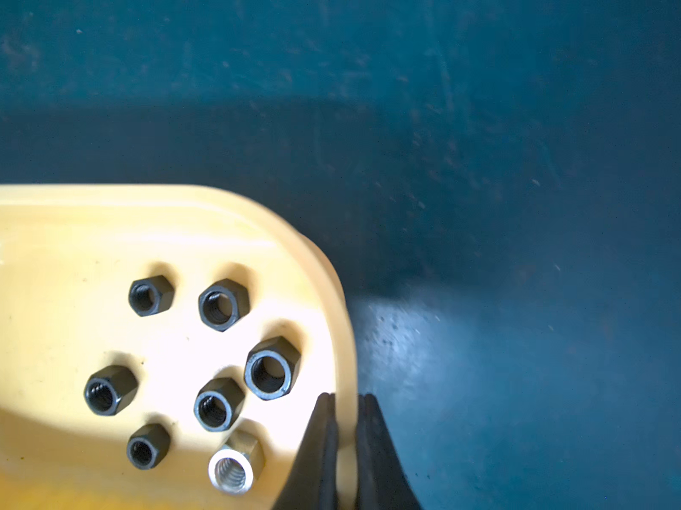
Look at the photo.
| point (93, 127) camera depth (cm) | 15 |
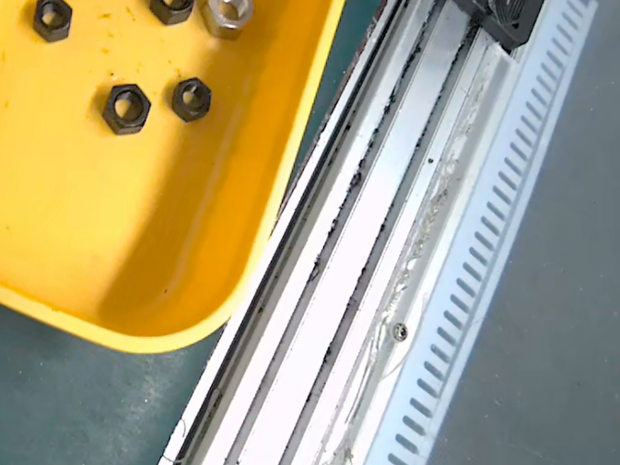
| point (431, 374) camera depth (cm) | 39 |
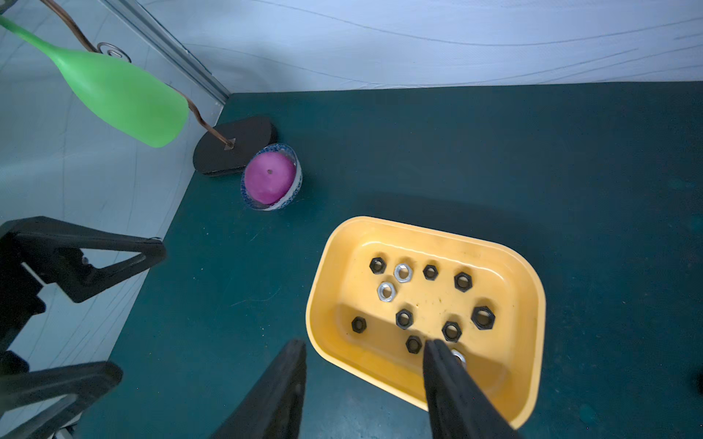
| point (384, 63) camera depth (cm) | 45 |
